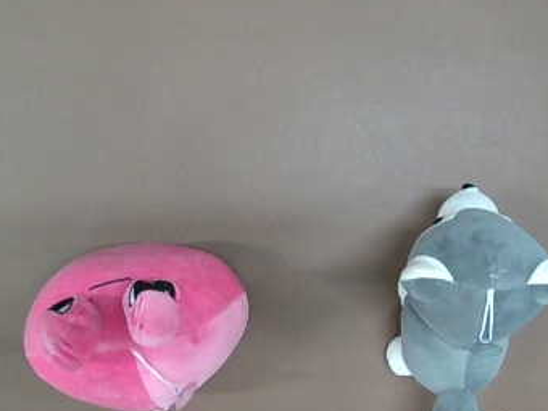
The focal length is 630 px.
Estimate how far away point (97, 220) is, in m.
0.62
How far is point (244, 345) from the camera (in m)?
0.64
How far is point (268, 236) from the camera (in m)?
0.63
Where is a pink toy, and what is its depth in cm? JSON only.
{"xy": [134, 323], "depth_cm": 44.7}
